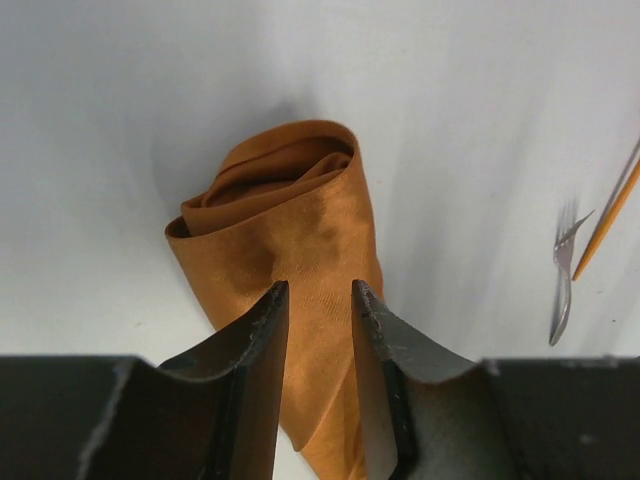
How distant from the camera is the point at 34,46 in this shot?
4.41 inches

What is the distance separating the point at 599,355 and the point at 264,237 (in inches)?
19.82

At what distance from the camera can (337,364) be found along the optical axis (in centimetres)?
19.4

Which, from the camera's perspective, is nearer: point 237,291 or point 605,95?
point 237,291

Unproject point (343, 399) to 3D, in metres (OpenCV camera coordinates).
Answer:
(0.011, 0.087, 0.216)

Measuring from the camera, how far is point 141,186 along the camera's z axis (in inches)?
5.59

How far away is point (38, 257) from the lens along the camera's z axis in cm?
13.5

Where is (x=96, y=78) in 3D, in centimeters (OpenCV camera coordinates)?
(-7.2, -5.2, 12.2)

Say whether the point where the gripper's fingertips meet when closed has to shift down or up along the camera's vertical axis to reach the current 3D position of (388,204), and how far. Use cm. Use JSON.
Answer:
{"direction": "up", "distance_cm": 3.8}

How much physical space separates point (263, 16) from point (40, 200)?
0.10 meters

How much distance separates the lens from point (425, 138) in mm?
196

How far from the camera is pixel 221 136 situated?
148 mm

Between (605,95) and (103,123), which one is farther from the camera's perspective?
(605,95)

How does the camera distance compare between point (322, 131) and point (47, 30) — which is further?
point (322, 131)

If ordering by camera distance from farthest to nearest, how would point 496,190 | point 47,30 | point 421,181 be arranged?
point 496,190, point 421,181, point 47,30

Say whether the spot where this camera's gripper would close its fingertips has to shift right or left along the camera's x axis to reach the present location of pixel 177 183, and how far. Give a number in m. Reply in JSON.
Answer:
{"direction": "left", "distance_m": 0.054}

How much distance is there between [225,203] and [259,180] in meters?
0.02

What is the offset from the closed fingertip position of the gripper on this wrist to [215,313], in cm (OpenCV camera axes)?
(-4.1, 1.0, 0.7)

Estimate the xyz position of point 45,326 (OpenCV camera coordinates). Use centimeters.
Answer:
(-10.4, 3.1, 14.5)

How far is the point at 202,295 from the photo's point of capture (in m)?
0.15

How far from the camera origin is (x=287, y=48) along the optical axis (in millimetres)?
146

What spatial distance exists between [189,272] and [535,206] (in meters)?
0.24

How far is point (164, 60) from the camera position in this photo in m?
0.13

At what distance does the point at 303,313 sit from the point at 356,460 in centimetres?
14.3

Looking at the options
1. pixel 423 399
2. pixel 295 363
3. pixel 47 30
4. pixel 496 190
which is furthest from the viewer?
pixel 496 190

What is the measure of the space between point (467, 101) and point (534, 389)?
0.20 meters

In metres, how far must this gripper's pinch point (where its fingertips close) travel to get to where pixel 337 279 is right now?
0.02
